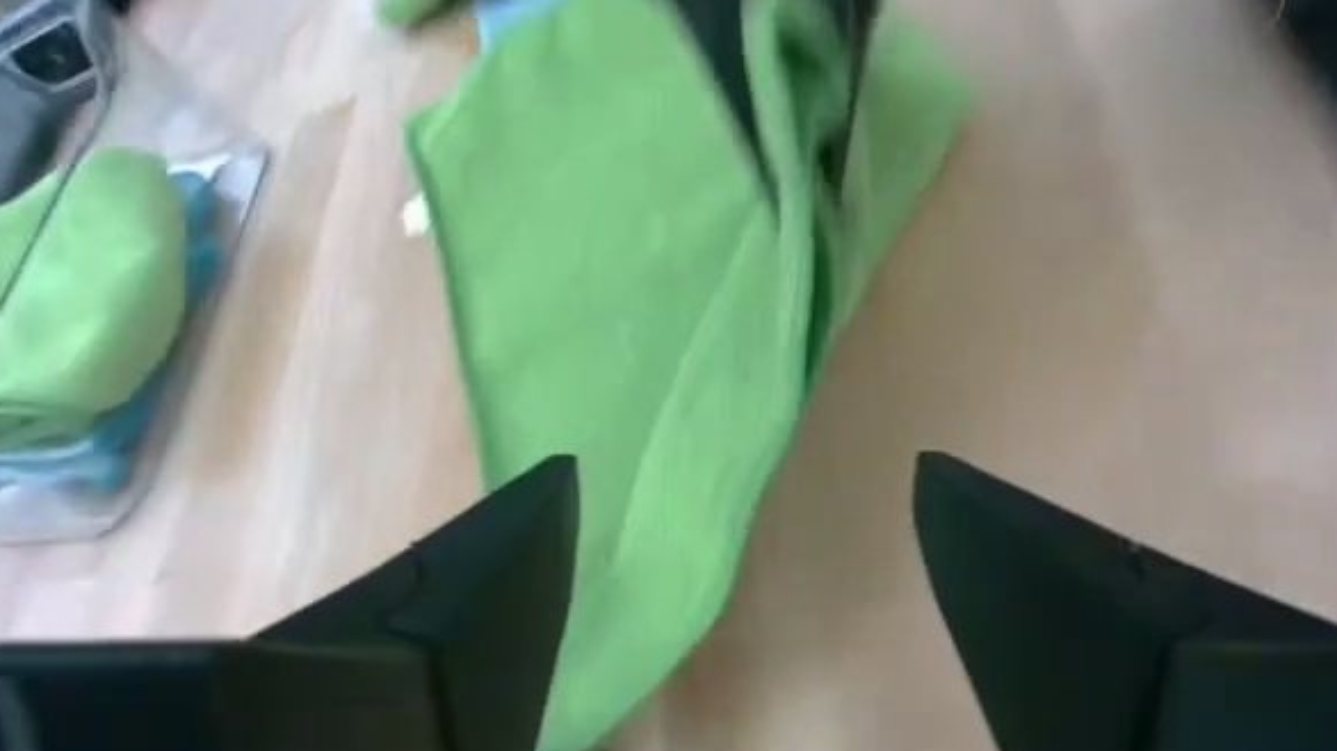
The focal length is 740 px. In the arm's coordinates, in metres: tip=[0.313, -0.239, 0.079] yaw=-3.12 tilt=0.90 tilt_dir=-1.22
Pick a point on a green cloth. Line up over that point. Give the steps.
Green cloth: pixel (62, 341)
Where the gripper would land: (864, 595)
Offset right in the image ≈ -0.341 m
Offset up in the image ≈ 0.129 m
Image right, in the arm's axes = (cos(yaw), sin(yaw)) = (cos(-3.12), sin(-3.12)) = (-1.000, -0.022)
Image up, in the arm's axes = (-sin(yaw), cos(yaw)) = (0.022, -1.000)
Move = offset right * image right + offset up * image up = -0.341 * (-1.000, -0.022) + 0.129 * (0.022, -1.000) = (0.344, -0.121) m
Goal = tip + move = (0.313, -0.239) + (0.344, -0.121) = (0.657, -0.360) m
Length of the move = sqrt(0.344^2 + (-0.121)^2) = 0.365 m
Lined up before the move (within 0.02 m)? 0.365 >= 0.02, so no
